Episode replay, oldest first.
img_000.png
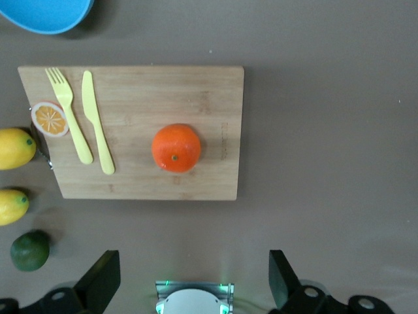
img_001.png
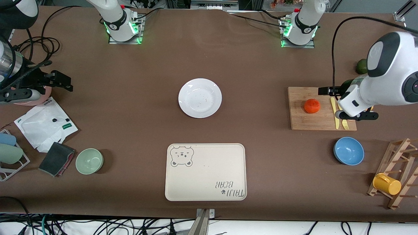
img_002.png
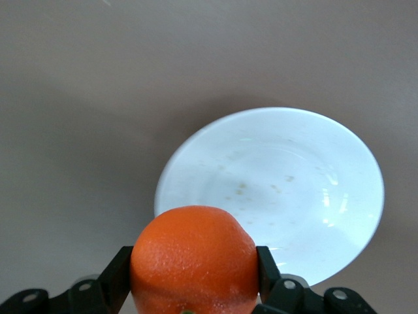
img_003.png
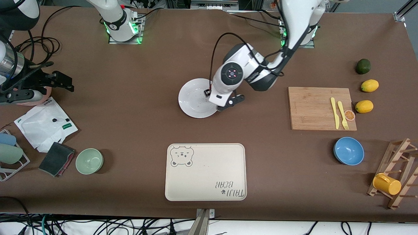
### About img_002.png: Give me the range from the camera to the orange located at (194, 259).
0.123 m.

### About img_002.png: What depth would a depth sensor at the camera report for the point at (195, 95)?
0.243 m.

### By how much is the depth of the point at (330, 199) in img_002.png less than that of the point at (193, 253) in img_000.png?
0.299 m.

